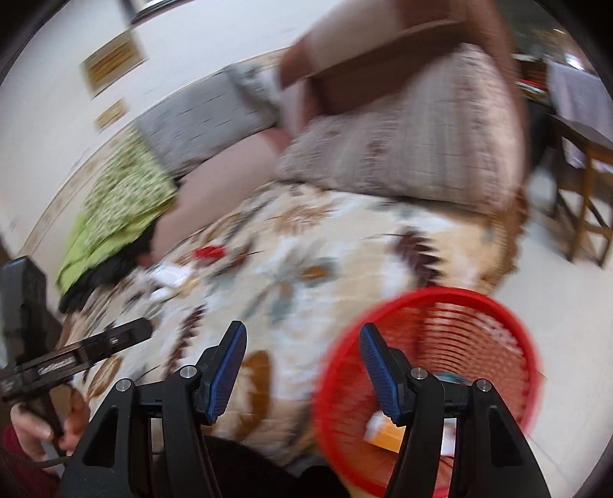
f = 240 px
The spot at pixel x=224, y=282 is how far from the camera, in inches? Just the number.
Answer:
17.2
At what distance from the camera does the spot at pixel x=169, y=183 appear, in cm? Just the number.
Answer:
71.4
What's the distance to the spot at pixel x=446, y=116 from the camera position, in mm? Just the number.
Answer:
264
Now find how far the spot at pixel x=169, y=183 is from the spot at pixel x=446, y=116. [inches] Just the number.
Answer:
33.1
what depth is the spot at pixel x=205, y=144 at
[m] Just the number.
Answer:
0.805
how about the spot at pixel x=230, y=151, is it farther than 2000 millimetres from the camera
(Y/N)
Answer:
N.
